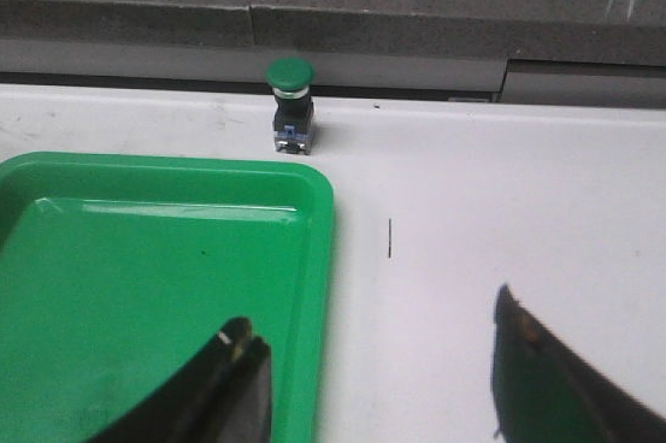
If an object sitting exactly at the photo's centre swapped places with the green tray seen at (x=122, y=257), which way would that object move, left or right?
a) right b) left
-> b
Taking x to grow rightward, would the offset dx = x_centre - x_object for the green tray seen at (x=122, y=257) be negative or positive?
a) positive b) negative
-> a
